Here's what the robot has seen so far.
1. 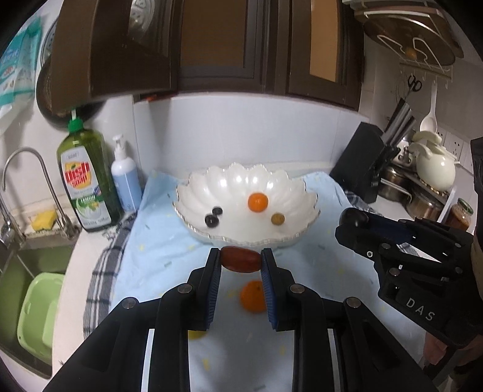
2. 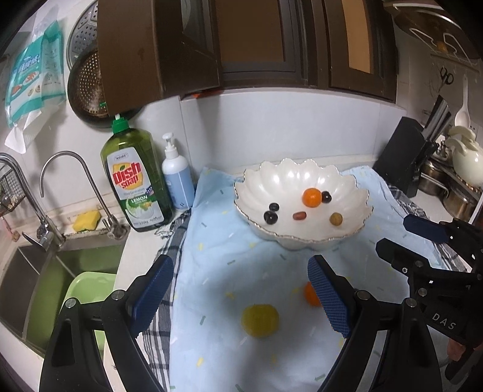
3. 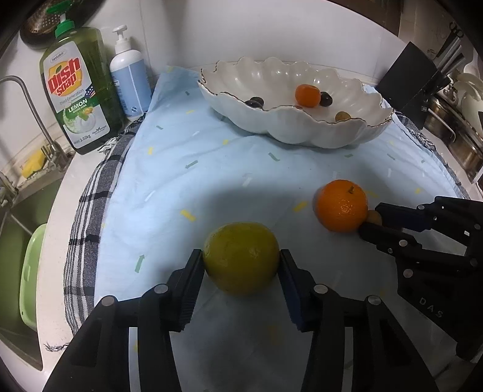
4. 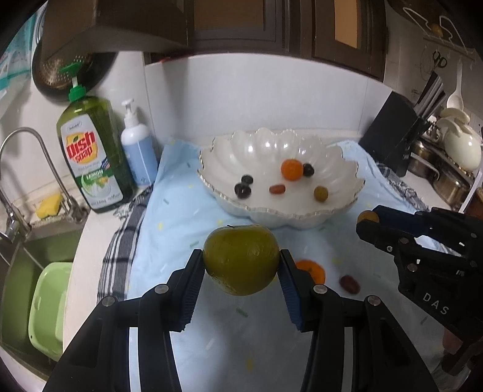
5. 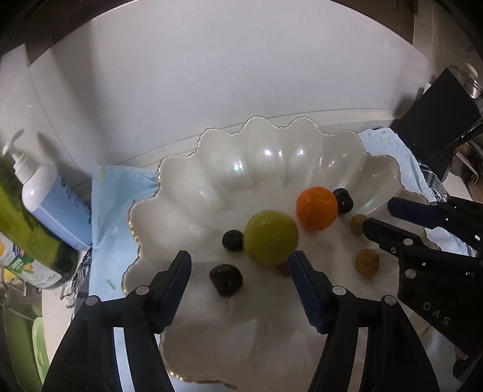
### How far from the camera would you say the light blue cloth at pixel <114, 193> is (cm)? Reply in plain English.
Measured from the camera, the light blue cloth at pixel <114, 193> is 19.6 cm away.

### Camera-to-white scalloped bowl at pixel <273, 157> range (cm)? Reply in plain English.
Measured from the camera, the white scalloped bowl at pixel <273, 157> is 22.8 cm away.

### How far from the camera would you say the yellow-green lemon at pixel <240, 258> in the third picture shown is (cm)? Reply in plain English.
Seen from the camera, the yellow-green lemon at pixel <240, 258> in the third picture shown lies at a depth of 9.3 cm.

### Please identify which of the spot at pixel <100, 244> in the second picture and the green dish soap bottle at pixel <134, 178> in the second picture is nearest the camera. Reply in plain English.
Checking the spot at pixel <100, 244> in the second picture against the green dish soap bottle at pixel <134, 178> in the second picture, the one with less depth is the green dish soap bottle at pixel <134, 178> in the second picture.

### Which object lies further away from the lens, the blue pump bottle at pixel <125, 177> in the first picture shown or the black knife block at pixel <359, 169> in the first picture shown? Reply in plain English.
Ranking the blue pump bottle at pixel <125, 177> in the first picture shown and the black knife block at pixel <359, 169> in the first picture shown by depth, the farther comes out as the black knife block.

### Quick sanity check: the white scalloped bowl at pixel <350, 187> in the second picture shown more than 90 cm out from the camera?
No.

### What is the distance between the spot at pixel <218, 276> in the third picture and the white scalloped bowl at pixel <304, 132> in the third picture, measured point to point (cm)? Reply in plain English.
The distance from the spot at pixel <218, 276> in the third picture to the white scalloped bowl at pixel <304, 132> in the third picture is 14.6 cm.

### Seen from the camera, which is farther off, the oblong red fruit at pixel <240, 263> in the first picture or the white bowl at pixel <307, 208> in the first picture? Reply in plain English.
In terms of distance to the camera, between the oblong red fruit at pixel <240, 263> in the first picture and the white bowl at pixel <307, 208> in the first picture the larger belongs to the white bowl.

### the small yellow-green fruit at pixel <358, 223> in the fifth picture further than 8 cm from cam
Yes.

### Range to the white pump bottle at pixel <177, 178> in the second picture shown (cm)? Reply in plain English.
The camera is separated from the white pump bottle at pixel <177, 178> in the second picture shown by 38.2 cm.

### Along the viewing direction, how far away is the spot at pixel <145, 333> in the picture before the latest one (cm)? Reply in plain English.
The depth at the spot at pixel <145, 333> in the picture before the latest one is 4.5 cm.

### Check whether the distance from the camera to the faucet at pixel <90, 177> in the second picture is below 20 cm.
No.

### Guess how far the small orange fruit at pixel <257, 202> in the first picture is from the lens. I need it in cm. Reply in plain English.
Relative to the camera, the small orange fruit at pixel <257, 202> in the first picture sits at a depth of 40.3 cm.

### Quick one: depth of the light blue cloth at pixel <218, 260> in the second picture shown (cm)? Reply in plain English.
The image puts the light blue cloth at pixel <218, 260> in the second picture shown at a depth of 30.9 cm.

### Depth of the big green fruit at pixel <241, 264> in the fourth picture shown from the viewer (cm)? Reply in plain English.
The big green fruit at pixel <241, 264> in the fourth picture shown lies at roughly 9.3 cm from the camera.

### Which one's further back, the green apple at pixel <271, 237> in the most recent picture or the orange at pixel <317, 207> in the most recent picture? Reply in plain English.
Of the green apple at pixel <271, 237> in the most recent picture and the orange at pixel <317, 207> in the most recent picture, the one sitting further away is the orange.

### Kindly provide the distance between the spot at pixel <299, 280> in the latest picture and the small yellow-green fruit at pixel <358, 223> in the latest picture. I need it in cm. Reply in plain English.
The real-world distance between the spot at pixel <299, 280> in the latest picture and the small yellow-green fruit at pixel <358, 223> in the latest picture is approximately 12.5 cm.

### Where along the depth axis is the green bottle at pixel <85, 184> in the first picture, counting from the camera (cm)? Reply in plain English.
The camera is separated from the green bottle at pixel <85, 184> in the first picture by 27.6 cm.

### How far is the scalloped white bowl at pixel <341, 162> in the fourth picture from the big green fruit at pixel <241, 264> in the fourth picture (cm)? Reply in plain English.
The estimated distance from the big green fruit at pixel <241, 264> in the fourth picture to the scalloped white bowl at pixel <341, 162> in the fourth picture is 32.7 cm.

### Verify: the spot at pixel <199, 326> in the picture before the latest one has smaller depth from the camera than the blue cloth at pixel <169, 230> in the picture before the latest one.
Yes.

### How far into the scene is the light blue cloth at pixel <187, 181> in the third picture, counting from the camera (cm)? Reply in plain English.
The depth at the light blue cloth at pixel <187, 181> in the third picture is 18.0 cm.

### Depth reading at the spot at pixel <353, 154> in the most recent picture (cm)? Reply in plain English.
From the lens, the spot at pixel <353, 154> in the most recent picture is about 19.8 cm away.

